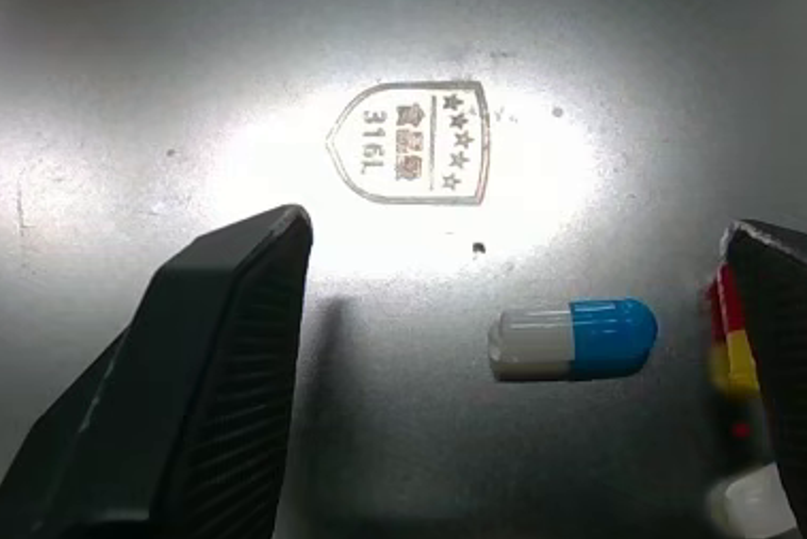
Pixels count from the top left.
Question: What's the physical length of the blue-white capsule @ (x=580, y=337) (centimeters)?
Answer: 2.2

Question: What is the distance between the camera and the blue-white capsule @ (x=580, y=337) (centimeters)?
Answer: 11.0

